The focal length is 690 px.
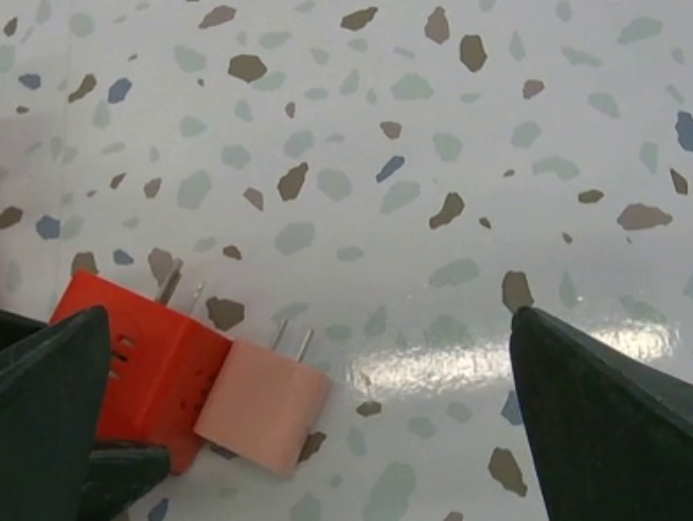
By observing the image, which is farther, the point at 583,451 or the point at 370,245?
the point at 370,245

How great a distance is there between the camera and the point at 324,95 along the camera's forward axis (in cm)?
33.8

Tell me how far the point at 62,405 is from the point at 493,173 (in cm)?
23.1

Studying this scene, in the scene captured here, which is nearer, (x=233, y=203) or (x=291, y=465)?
(x=291, y=465)

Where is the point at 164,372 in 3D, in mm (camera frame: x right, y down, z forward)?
(-66, 40, 249)

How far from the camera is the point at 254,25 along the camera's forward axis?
1.172 ft

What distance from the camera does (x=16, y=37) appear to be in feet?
1.260

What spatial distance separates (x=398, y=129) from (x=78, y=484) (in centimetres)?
23.4

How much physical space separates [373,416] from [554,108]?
159 mm

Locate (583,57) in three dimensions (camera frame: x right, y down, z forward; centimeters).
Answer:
(10.9, -9.3, 32.0)

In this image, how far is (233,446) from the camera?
0.878 ft

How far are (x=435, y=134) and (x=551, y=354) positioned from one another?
209 mm

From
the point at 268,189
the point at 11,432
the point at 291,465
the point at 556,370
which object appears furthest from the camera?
the point at 268,189

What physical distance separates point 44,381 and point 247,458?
16.4cm

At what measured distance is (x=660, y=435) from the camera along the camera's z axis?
87 mm

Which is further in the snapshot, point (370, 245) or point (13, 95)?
point (13, 95)

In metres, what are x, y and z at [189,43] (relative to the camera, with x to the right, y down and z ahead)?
(-0.084, -0.116, 0.361)

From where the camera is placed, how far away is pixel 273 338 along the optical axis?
306 mm

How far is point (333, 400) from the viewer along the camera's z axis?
294mm

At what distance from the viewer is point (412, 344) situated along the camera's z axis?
11.61 inches

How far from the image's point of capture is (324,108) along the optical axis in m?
0.335

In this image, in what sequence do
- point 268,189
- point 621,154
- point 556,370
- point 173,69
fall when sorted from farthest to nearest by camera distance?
point 173,69 > point 268,189 > point 621,154 > point 556,370

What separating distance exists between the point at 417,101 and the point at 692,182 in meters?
0.124
